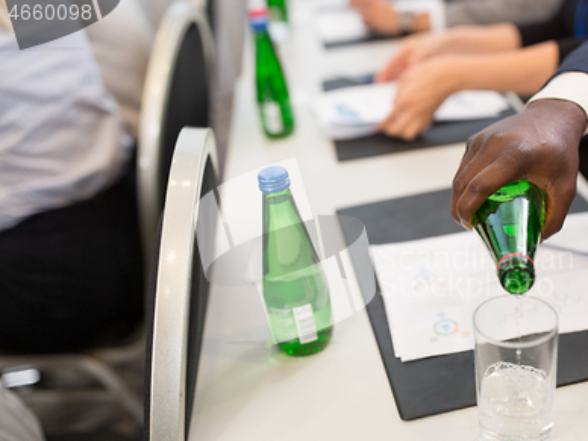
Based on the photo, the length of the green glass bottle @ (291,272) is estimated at 7.4 inches.
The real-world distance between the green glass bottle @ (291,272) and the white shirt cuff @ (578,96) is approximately 14.9 inches.
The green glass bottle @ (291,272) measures 2.2 inches across.
